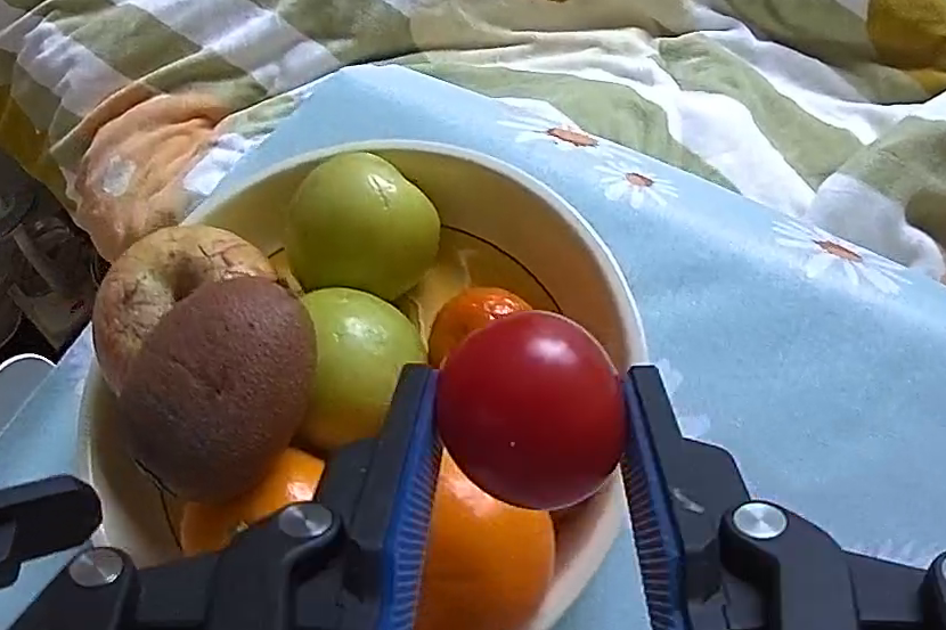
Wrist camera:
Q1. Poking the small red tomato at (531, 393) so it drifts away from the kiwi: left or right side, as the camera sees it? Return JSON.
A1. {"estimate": "left"}

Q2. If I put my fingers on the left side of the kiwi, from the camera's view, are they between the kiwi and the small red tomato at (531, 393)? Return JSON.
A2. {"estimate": "no"}

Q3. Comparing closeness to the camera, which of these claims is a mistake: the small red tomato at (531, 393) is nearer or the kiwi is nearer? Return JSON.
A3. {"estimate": "the kiwi is nearer"}

